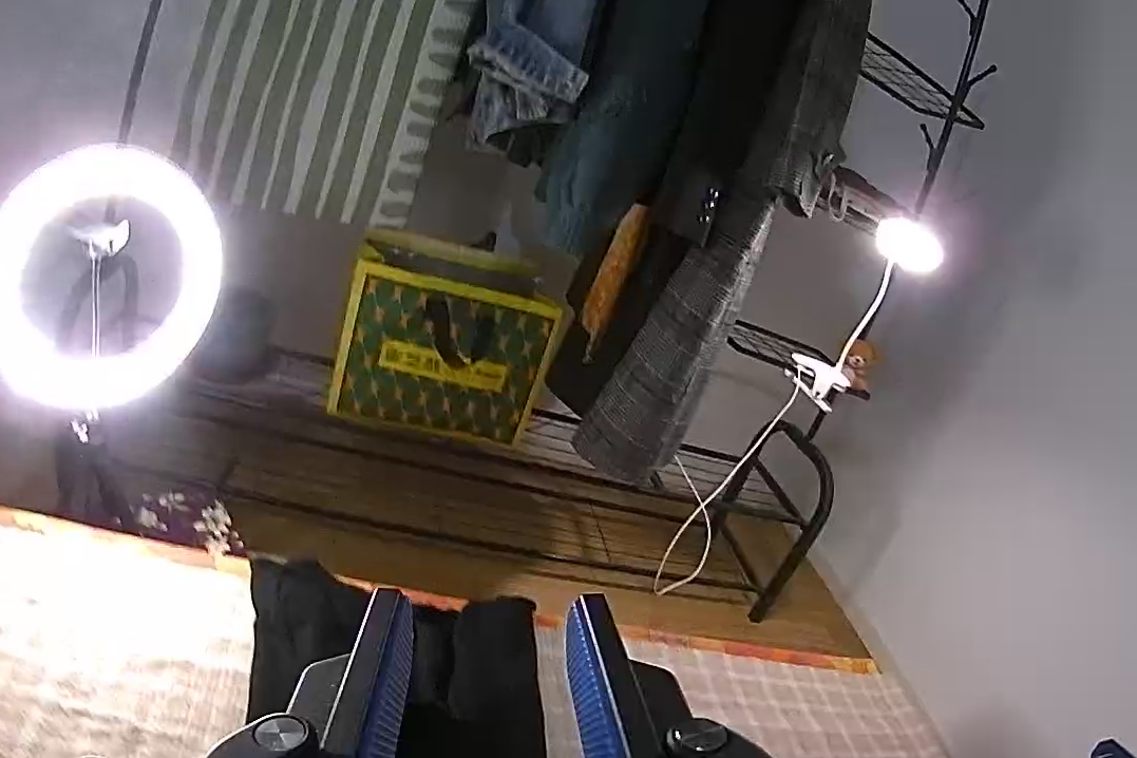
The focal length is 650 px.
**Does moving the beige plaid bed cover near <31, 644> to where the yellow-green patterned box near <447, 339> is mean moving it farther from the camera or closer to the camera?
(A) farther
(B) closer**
A

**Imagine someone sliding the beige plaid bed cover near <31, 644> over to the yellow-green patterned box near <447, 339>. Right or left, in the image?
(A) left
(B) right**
B

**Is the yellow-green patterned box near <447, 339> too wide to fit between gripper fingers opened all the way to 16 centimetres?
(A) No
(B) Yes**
B

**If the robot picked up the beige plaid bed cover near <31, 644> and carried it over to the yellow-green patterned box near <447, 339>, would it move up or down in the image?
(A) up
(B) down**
A

